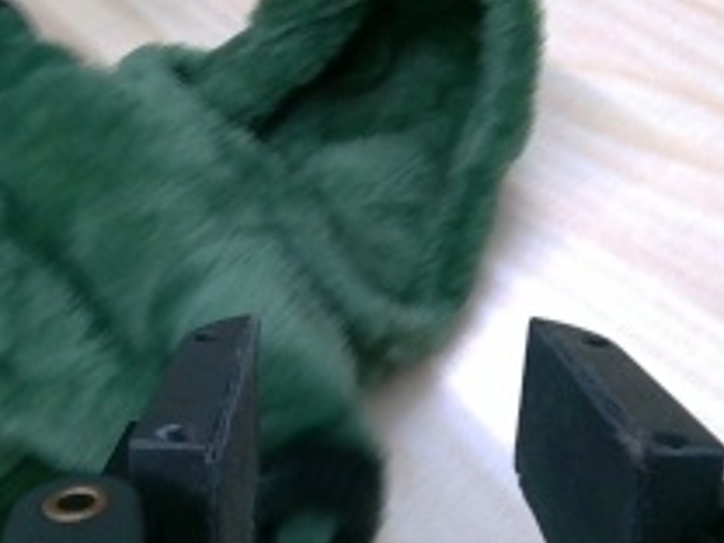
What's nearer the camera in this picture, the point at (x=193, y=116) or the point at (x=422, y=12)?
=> the point at (x=193, y=116)
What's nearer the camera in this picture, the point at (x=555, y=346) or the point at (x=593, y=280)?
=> the point at (x=555, y=346)
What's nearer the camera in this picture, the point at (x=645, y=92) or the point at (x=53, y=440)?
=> the point at (x=53, y=440)
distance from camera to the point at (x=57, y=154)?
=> 5.7 inches
